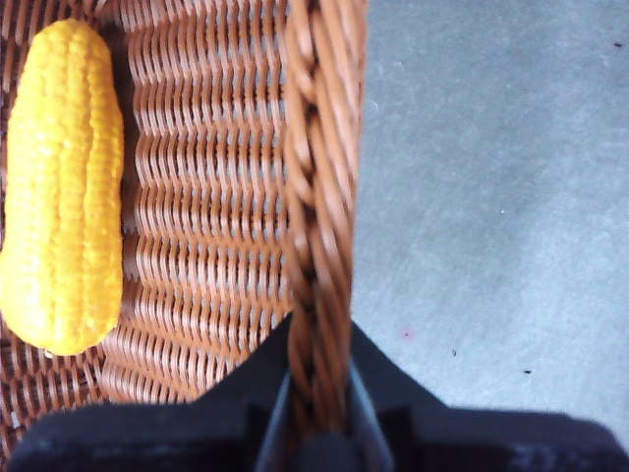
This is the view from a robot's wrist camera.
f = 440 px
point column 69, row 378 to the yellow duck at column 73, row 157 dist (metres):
not found
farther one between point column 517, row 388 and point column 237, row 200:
point column 517, row 388
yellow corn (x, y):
column 65, row 186
